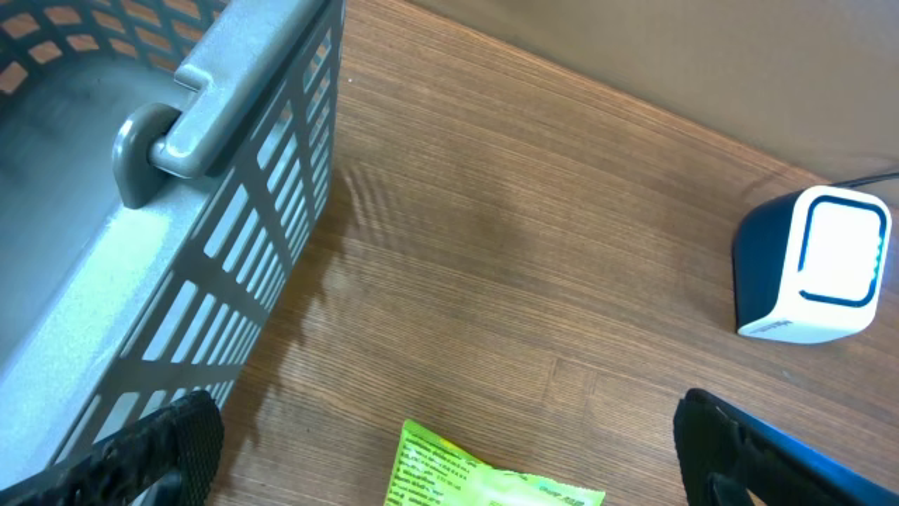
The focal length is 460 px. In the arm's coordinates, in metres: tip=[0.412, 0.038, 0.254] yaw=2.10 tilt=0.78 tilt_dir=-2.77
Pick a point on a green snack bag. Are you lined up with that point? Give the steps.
Green snack bag: at (438, 477)
Going straight down, the gripper lands at: (394, 405)
Gap right in the picture ~ 0.031 m
Gap up in the picture ~ -0.046 m
Picture right, in the arm's axes = (cos(yaw), sin(yaw)) = (cos(2.10), sin(2.10)) = (-0.505, 0.863)
Picture up, in the arm's axes = (-sin(yaw), cos(yaw)) = (-0.863, -0.505)
Move = gap right * picture right + gap up * picture up = 0.031 * (-0.505, 0.863) + (-0.046) * (-0.863, -0.505) = (0.024, 0.050) m
New position = tip + move = (0.412, 0.038) + (0.024, 0.050) = (0.436, 0.088) m
Distance to move = sqrt(0.024**2 + 0.050**2) = 0.055 m
Lined up (within 0.02 m)? 0.055 >= 0.02, so no
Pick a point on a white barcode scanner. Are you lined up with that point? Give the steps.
White barcode scanner: at (812, 236)
Going straight down, the gripper lands at: (394, 405)
Gap right in the picture ~ 0.319 m
Gap up in the picture ~ 0.130 m
Picture right, in the arm's axes = (cos(yaw), sin(yaw)) = (cos(2.10), sin(2.10)) = (-0.505, 0.863)
Picture up, in the arm's axes = (-sin(yaw), cos(yaw)) = (-0.863, -0.505)
Move = gap right * picture right + gap up * picture up = 0.319 * (-0.505, 0.863) + 0.130 * (-0.863, -0.505) = (-0.273, 0.210) m
New position = tip + move = (0.412, 0.038) + (-0.273, 0.210) = (0.139, 0.248) m
Distance to move = sqrt((-0.273)**2 + 0.210**2) = 0.344 m
Lined up (within 0.02 m)? 0.344 >= 0.02, so no
